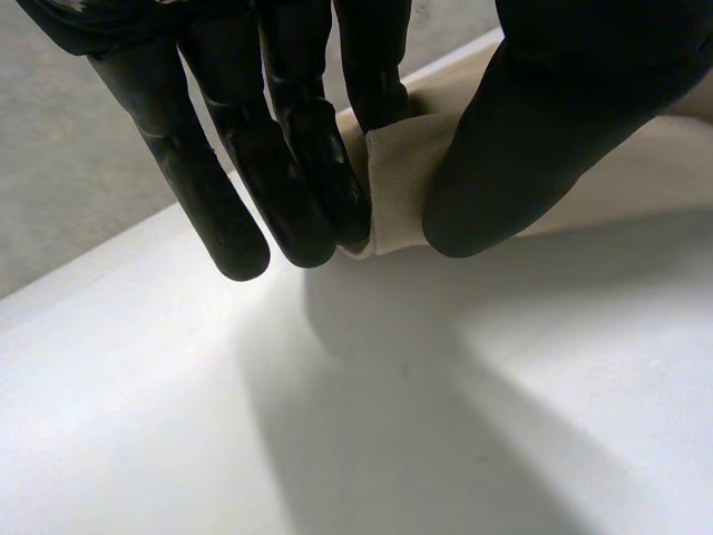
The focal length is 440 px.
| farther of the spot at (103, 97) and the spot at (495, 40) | the spot at (495, 40) |
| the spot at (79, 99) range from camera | 20.8in |
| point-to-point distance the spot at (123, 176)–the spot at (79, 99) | 3.9in |
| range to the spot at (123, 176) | 22.6in |
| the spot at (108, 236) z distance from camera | 23.2in |
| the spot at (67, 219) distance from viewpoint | 22.4in |
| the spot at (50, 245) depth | 22.5in |
